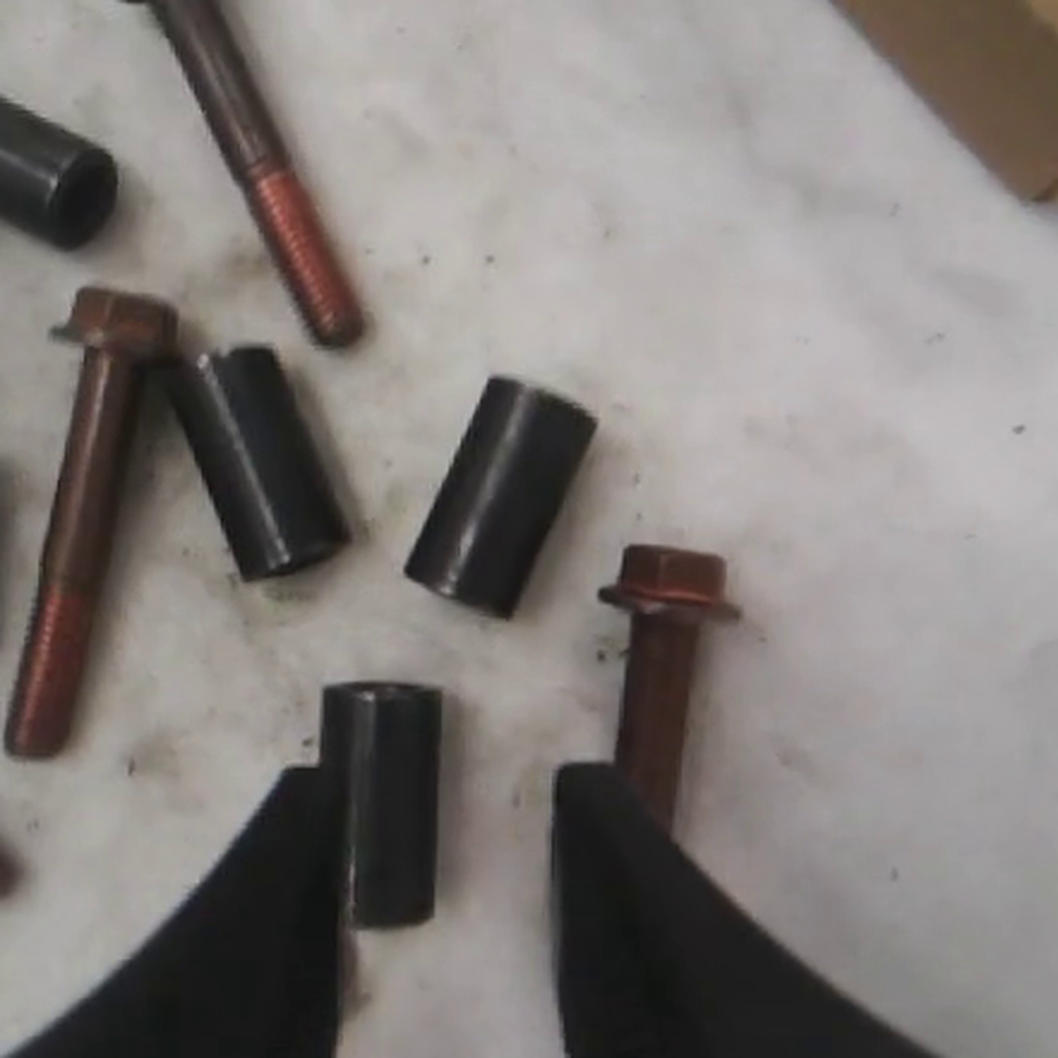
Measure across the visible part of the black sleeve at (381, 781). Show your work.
Actual size ≈ 3.4 cm
Endpoints: (381, 682), (381, 929)
Size in the image = 929 - 682 = 247 px
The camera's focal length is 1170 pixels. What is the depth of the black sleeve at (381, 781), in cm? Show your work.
Distance from the camera = focal length · actual size / size in the image = 1170 · 3.4 / 247 = 16.1 cm
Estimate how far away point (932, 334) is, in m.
0.180
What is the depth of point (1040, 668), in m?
0.175
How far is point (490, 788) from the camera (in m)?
0.180
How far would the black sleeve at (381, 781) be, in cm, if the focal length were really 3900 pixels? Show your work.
Distance from the camera = focal length · actual size / size in the image = 3900 · 3.4 / 247 = 53.7 cm
